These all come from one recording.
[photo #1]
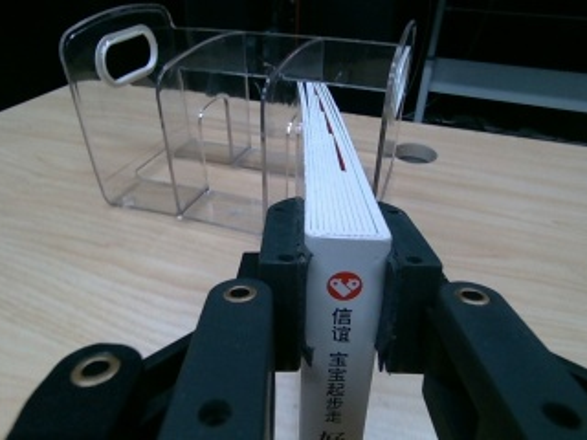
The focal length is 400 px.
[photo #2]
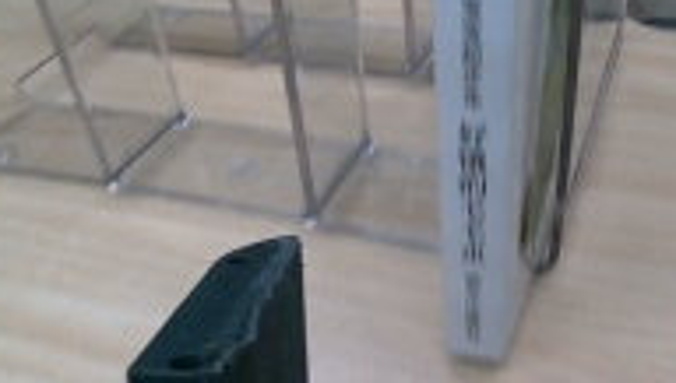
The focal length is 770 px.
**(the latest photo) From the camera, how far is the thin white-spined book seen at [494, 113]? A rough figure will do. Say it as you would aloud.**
Sixteen centimetres

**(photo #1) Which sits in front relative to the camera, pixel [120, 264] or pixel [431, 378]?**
Pixel [431, 378]

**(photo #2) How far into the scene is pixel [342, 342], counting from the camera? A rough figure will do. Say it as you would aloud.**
Twenty-two centimetres

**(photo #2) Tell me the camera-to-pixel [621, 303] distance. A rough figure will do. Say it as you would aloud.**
Twenty-one centimetres

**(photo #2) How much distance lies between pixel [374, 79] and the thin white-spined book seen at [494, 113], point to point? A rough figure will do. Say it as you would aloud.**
Eighteen centimetres

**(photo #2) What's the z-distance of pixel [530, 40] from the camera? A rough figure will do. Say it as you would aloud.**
Fifteen centimetres

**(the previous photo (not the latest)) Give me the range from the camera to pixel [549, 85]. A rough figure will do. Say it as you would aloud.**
One hundred fifty-six centimetres

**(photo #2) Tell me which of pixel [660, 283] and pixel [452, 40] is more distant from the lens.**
Pixel [660, 283]

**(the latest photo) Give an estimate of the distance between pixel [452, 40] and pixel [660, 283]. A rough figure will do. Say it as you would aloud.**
Eleven centimetres

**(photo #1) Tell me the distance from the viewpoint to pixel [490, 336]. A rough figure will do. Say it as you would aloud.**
Six centimetres

